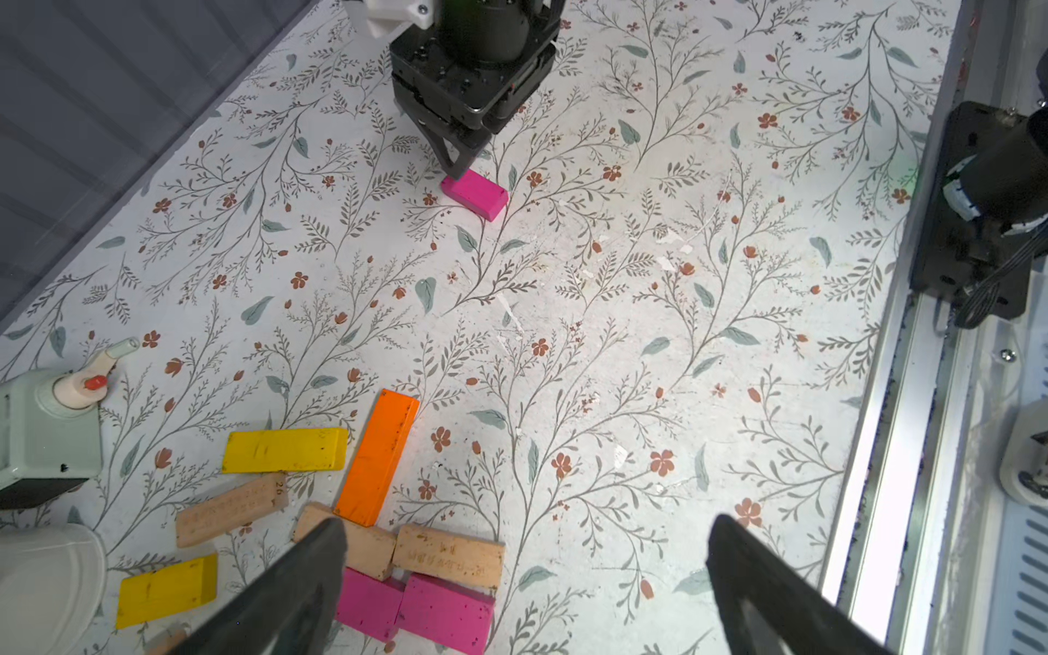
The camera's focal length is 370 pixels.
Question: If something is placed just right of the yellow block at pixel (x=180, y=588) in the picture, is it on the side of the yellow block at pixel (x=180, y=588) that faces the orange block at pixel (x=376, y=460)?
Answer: Yes.

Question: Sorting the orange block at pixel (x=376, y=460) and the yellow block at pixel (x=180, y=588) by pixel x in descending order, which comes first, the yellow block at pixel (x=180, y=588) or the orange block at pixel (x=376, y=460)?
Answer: The orange block.

